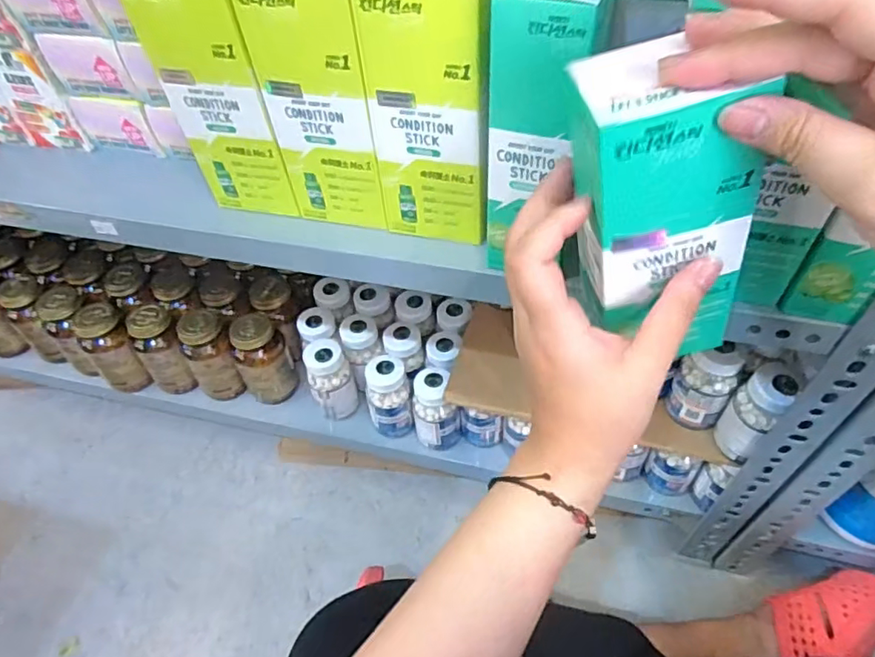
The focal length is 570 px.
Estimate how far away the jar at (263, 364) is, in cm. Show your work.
Endpoints: (245, 313), (281, 403)
Physical size ≈ 11.4 cm
Apparent size = sqrt((281 - 245)^2 + (403 - 313)^2) = 97 px
Distance from the camera = focal length * physical size / apparent size = 570 * 11.4 / 97 = 67.0 cm
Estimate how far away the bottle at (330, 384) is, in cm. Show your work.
Endpoints: (317, 340), (343, 419)
Physical size ≈ 9.5 cm
Apparent size = sqrt((343 - 317)^2 + (419 - 340)^2) = 83 px
Distance from the camera = focal length * physical size / apparent size = 570 * 9.5 / 83 = 65.2 cm
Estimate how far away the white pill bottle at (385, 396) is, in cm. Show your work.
Endpoints: (384, 355), (391, 438)
Physical size ≈ 9.2 cm
Apparent size = sqrt((391 - 384)^2 + (438 - 355)^2) = 83 px
Distance from the camera = focal length * physical size / apparent size = 570 * 9.2 / 83 = 63.2 cm
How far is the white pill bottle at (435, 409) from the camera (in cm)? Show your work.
Endpoints: (430, 367), (441, 450)
Physical size ≈ 9.1 cm
Apparent size = sqrt((441 - 430)^2 + (450 - 367)^2) = 84 px
Distance from the camera = focal length * physical size / apparent size = 570 * 9.1 / 84 = 61.8 cm
